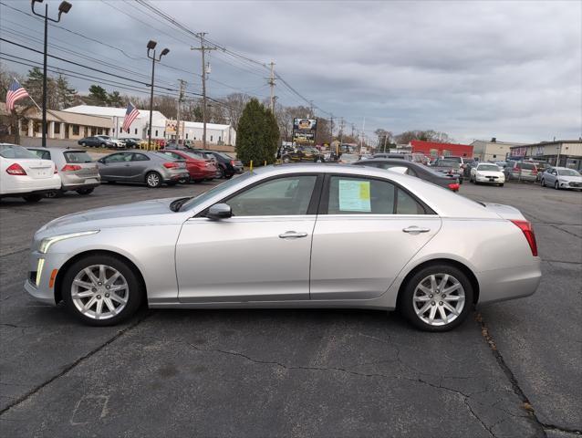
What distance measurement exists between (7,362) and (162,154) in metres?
16.7

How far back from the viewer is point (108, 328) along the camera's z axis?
4.11 m

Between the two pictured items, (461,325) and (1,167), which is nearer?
(461,325)

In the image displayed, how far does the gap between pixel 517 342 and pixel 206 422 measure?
115 inches

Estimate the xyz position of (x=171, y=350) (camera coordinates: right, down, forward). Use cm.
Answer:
(-97, 107, 374)

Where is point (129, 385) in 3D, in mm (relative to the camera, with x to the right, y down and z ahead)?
(-1123, 1155, 3189)

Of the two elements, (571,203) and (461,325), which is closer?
(461,325)

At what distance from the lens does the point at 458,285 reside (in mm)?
4141

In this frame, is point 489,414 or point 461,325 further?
point 461,325

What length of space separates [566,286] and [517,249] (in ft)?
8.09

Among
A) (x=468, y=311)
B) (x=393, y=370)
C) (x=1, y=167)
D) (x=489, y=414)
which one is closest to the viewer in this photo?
(x=489, y=414)

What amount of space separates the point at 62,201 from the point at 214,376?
447 inches

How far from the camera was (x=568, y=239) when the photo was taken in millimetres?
10039

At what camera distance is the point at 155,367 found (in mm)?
3457

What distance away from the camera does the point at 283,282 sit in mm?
4051

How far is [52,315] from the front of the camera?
4395 mm

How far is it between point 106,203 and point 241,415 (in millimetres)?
11085

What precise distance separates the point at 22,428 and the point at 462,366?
10.1 ft

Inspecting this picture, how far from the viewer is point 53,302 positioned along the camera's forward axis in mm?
4062

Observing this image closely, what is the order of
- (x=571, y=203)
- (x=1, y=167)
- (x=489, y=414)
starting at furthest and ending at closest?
(x=571, y=203) → (x=1, y=167) → (x=489, y=414)

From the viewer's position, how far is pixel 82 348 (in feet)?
12.2

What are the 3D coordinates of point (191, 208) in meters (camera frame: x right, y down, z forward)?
(-0.91, -0.10, 4.20)

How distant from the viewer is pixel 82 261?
3.99 m
